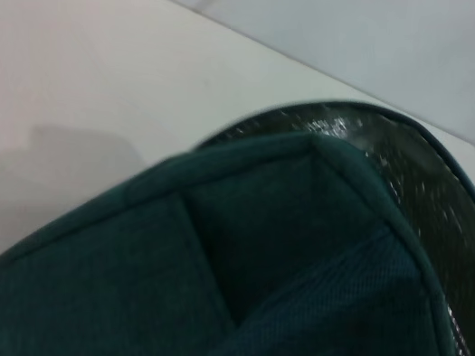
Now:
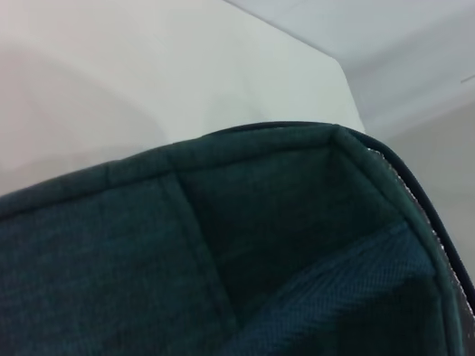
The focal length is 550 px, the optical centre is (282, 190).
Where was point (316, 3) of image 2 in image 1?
[456, 95]
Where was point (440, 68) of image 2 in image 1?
out of view
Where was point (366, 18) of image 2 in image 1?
out of view
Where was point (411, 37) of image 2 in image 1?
out of view
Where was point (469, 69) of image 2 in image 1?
out of view
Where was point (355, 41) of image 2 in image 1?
out of view
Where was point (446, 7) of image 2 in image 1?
out of view
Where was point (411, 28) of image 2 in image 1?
out of view
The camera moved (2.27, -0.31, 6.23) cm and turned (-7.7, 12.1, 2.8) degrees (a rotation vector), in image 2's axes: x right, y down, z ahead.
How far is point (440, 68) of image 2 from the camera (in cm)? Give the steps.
Match in image 1: out of view, so can't triangulate
Depth ≈ 107.1 cm
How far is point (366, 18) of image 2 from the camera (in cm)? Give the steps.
Match in image 1: out of view, so can't triangulate
Depth ≈ 74.2 cm
